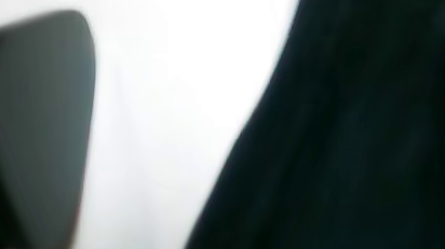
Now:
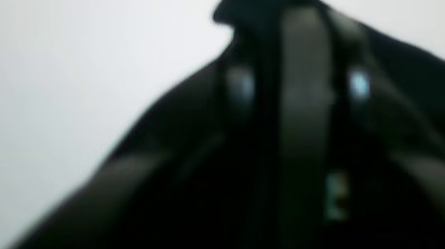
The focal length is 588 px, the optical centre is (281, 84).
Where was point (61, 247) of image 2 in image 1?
on the gripper
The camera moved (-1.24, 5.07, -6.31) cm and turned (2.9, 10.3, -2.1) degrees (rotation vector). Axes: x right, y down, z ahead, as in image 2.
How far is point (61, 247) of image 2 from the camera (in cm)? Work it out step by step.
In image 1: it moves with the camera, so can't triangulate
Depth ~ 6.4 cm
